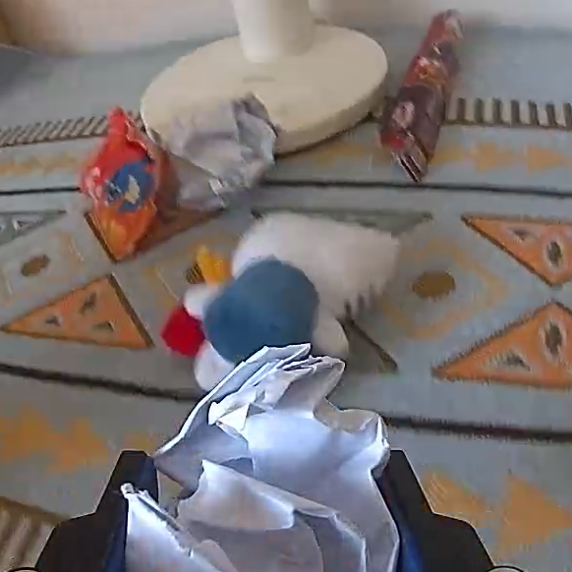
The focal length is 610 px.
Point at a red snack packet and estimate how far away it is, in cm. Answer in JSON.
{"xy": [127, 172], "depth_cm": 28.6}
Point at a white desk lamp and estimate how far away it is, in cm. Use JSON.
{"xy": [317, 79], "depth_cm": 33.8}
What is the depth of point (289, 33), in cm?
35.6
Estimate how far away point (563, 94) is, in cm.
30.8
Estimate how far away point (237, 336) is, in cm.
20.0
